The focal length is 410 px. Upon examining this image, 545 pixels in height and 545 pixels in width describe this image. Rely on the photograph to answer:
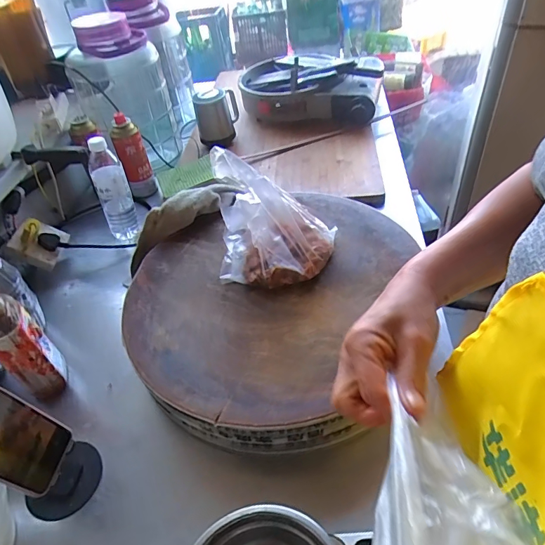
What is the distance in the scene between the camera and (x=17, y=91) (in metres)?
0.95

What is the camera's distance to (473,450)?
275 mm

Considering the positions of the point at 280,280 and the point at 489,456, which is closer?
the point at 489,456

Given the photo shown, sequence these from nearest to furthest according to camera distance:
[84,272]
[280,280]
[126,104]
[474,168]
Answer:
[280,280] → [84,272] → [126,104] → [474,168]

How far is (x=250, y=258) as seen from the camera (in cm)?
63.6

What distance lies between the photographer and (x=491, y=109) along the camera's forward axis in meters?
1.37

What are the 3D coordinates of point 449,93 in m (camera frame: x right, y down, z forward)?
(0.923, -0.934, 2.153)

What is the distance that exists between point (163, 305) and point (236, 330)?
127mm

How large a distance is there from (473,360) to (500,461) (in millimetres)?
59

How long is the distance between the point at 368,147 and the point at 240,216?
1.930 feet

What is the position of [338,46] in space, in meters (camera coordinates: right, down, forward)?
(0.331, -1.142, 2.085)

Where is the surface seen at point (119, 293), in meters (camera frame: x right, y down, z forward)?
(-0.283, 0.038, 0.768)

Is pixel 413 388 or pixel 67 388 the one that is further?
pixel 67 388

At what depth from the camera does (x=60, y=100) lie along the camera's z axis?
35.75 inches

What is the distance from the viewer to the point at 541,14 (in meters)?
1.17

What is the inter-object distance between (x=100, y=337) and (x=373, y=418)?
0.56 meters

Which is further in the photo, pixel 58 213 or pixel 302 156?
pixel 302 156

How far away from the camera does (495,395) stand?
245 millimetres

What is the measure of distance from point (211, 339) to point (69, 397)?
9.99 inches

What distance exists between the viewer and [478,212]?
1.266ft

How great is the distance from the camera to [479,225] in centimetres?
36.9

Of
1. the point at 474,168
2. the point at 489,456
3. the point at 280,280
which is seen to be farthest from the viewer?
the point at 474,168

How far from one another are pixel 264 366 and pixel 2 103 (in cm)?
67.6
